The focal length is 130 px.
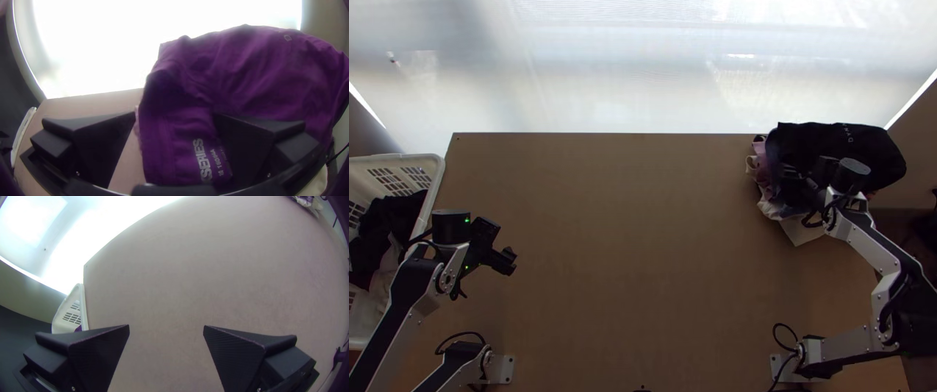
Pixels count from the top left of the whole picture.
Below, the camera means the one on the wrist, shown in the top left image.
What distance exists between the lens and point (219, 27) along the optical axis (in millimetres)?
371

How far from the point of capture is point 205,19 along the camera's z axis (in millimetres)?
361

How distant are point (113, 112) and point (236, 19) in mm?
487

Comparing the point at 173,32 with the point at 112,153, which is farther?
the point at 173,32

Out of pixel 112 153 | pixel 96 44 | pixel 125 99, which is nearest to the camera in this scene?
pixel 112 153

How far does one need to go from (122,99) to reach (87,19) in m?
0.359

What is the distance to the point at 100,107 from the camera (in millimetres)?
333

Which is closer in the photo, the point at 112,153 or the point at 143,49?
the point at 112,153

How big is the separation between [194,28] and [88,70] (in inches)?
20.53

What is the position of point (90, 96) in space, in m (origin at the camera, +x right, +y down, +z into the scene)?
(-0.315, 0.048, 0.393)

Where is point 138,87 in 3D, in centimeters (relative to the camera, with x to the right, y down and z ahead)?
(-11.3, 1.3, 37.5)

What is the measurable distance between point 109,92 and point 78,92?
217 mm

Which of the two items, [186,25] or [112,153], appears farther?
[186,25]

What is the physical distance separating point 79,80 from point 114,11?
0.429 meters

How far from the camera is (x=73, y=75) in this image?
0.538 metres

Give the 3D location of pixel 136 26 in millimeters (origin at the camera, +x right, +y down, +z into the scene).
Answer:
(-133, -197, 385)

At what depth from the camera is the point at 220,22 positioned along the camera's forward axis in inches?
14.24

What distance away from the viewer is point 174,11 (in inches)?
13.92

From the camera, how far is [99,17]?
1.175 ft

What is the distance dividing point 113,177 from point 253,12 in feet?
1.974

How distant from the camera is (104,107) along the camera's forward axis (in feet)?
1.084

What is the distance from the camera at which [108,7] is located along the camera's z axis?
0.337 meters

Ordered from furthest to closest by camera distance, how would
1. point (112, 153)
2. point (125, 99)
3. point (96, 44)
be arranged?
point (96, 44) → point (125, 99) → point (112, 153)
